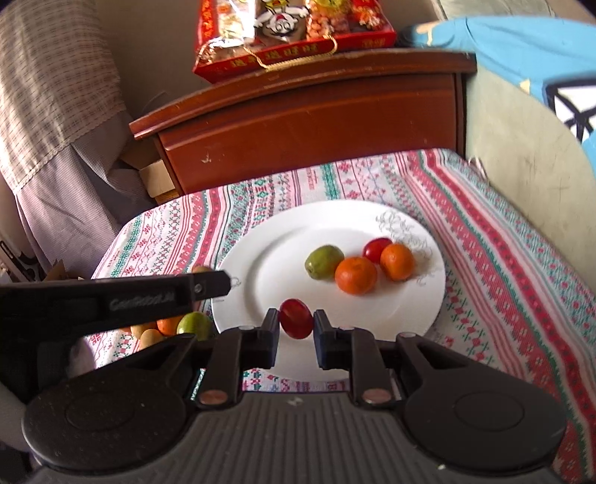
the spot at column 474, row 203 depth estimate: 0.27 meters
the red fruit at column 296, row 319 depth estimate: 0.14 meters
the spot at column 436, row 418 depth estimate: 0.04 meters
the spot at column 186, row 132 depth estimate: 0.35 meters
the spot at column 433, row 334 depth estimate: 0.18 meters
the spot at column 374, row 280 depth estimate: 0.21 meters
